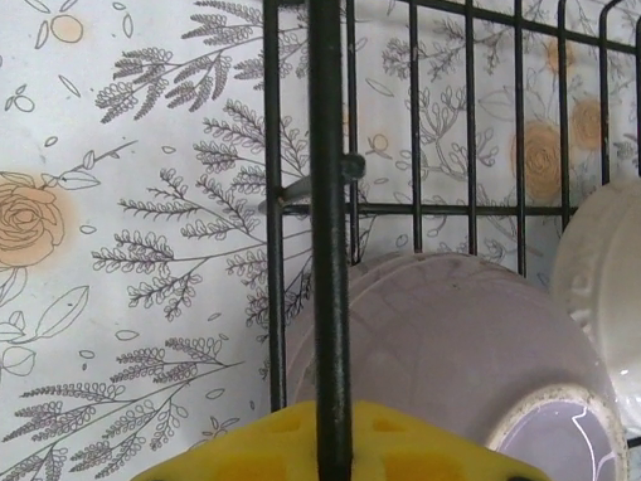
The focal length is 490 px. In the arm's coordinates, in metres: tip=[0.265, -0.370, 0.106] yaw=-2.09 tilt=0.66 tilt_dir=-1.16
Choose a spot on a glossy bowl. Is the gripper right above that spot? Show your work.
Glossy bowl: at (640, 276)
Going straight down, the gripper lands at: (232, 358)
Gap right in the picture ~ 0.130 m
Gap up in the picture ~ 0.026 m
Picture right, in the arm's axes = (cos(yaw), sin(yaw)) = (cos(-2.09), sin(-2.09)) = (-0.496, -0.868)
Picture up, in the arm's axes = (-sin(yaw), cos(yaw)) = (0.868, -0.496)
Move = gap right * picture right + gap up * picture up = 0.130 * (-0.496, -0.868) + 0.026 * (0.868, -0.496) = (-0.042, -0.126) m
New position = tip + move = (0.265, -0.370) + (-0.042, -0.126) = (0.223, -0.496) m
Distance to move = sqrt((-0.042)**2 + (-0.126)**2) = 0.133 m
Lined up (within 0.02 m)? 0.133 >= 0.02, so no
